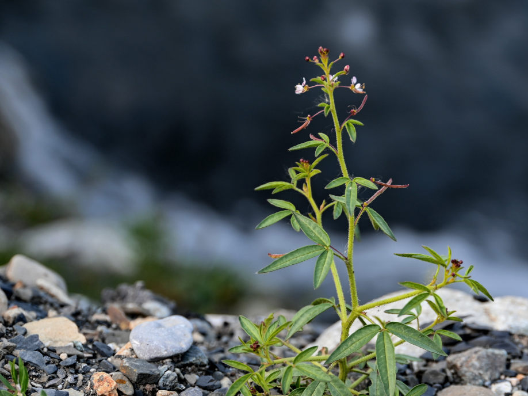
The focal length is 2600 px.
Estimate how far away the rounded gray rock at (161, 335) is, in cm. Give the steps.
Opposite edges: (129, 342), (193, 327)
Physical size ≈ 4.4 cm
Size in the image = √((193 − 129)² + (342 − 327)²) = 66 px
Depth = focal length × physical size / size in the image = 2600 × 4.4 / 66 = 173.3 cm
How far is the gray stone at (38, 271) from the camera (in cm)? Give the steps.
Opposite edges: (5, 272), (66, 284)
Physical size ≈ 4.7 cm
Size in the image = √((66 − 5)² + (284 − 272)²) = 62 px
Depth = focal length × physical size / size in the image = 2600 × 4.7 / 62 = 197.1 cm
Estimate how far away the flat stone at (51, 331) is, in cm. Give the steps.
Opposite edges: (23, 326), (85, 342)
Physical size ≈ 4.5 cm
Size in the image = √((85 − 23)² + (342 − 326)²) = 64 px
Depth = focal length × physical size / size in the image = 2600 × 4.5 / 64 = 182.8 cm
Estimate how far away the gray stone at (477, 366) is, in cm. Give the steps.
Opposite edges: (447, 363), (505, 367)
Physical size ≈ 4.2 cm
Size in the image = √((505 − 447)² + (367 − 363)²) = 58 px
Depth = focal length × physical size / size in the image = 2600 × 4.2 / 58 = 188.3 cm
